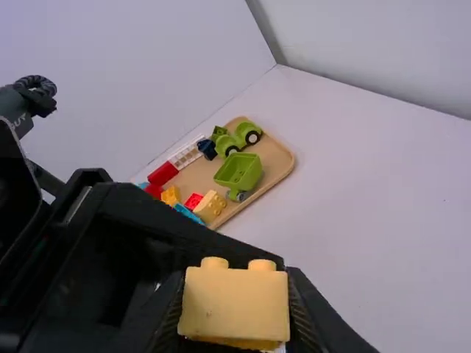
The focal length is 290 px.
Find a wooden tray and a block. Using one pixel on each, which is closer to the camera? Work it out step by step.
Wooden tray: at (193, 178), depth: about 60.4 cm
Block: at (211, 205), depth: about 46.4 cm
Depths: 46.4 < 60.4
Answer: block
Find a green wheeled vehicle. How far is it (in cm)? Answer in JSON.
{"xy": [246, 170], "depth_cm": 43.9}
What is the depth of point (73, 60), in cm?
62.1
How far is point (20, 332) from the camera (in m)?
0.088
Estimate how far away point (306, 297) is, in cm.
7.2
